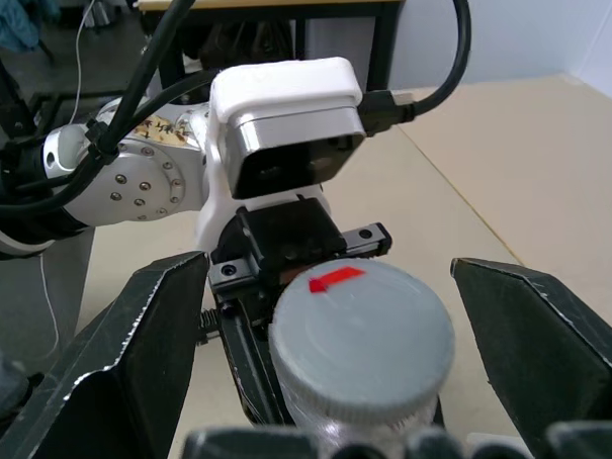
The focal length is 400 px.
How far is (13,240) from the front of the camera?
9.45 inches

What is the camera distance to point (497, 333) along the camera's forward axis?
0.08 m

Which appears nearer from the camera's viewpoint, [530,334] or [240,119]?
[530,334]

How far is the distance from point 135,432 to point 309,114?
0.09 m

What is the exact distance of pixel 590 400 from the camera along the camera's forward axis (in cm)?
6.1

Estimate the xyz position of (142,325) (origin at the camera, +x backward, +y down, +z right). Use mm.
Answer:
(-64, 15, -26)

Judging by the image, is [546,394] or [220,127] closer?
[546,394]

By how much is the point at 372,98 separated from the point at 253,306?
0.09 metres

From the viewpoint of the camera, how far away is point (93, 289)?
1.062 feet

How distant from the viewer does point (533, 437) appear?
0.07 m

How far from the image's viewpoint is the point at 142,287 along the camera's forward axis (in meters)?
0.07

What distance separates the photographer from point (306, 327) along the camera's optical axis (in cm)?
9.4

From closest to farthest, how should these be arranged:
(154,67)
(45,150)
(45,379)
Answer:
(45,379), (154,67), (45,150)

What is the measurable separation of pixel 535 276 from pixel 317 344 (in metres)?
0.05

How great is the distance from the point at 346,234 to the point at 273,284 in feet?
0.14

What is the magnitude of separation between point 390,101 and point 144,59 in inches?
3.38

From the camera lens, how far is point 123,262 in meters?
0.34

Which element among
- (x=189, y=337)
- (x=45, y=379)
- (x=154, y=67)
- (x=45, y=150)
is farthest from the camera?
(x=45, y=150)

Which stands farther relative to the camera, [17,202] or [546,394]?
[17,202]

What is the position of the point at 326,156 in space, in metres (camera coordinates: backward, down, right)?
(-0.134, -0.024, 0.007)

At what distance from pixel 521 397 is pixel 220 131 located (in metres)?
0.10

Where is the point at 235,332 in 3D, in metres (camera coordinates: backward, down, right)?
(-0.147, 0.038, -0.026)

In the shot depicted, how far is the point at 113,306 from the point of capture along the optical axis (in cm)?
6.7
